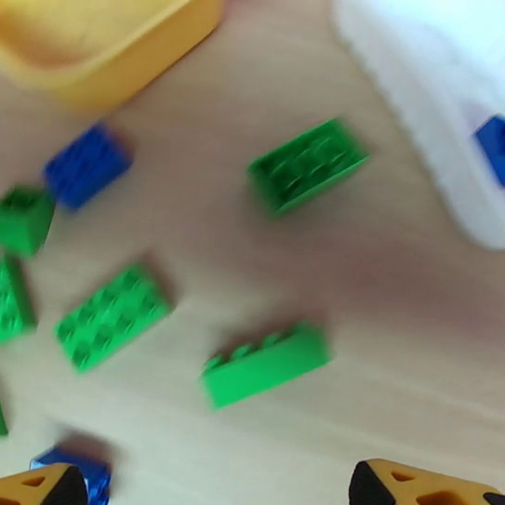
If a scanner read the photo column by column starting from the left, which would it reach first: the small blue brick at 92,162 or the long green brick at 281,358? the small blue brick
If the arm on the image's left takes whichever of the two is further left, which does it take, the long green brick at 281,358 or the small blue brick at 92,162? the small blue brick
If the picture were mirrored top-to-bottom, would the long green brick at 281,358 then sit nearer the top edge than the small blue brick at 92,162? yes
